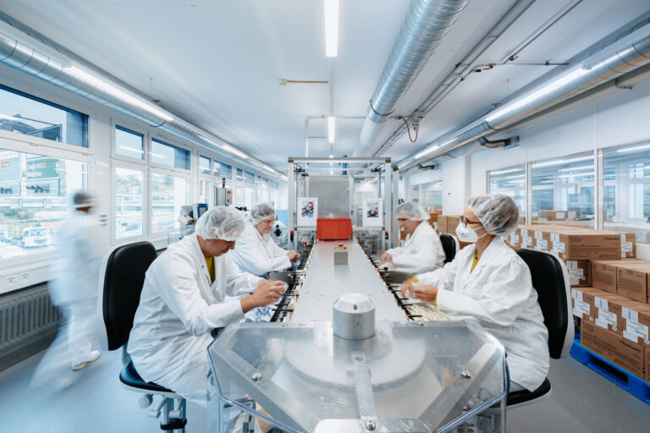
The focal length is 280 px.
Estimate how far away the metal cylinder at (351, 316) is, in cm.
76.3
